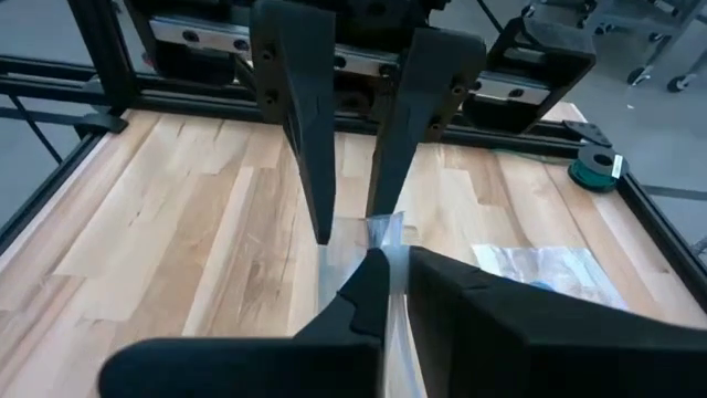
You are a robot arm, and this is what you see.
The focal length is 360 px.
> What's the camera depth reading for the tape roll located at <597, 166>?
A: 20 in
B: 31 in
A
> What's the camera depth reading for pixel <24, 185>?
A: 67 in
B: 32 in
C: 16 in
D: 8 in
C
> What's the camera depth reading for pixel <17, 46>?
A: 43 in
B: 76 in
B
> What's the camera depth reading for pixel <636, 122>?
A: 87 in
B: 44 in
A
> What's the camera depth reading for pixel <93, 223>?
A: 14 in
B: 22 in
C: 9 in
A
> What's the camera depth reading for pixel <465, 274>?
A: 3 in
B: 6 in
A
> Please report the distance between the lens and pixel <479, 315>.
A: 2 in
B: 1 in
C: 5 in
A
> How far from the camera would you say pixel <661, 28> is?
A: 98 in
B: 184 in
C: 52 in
A
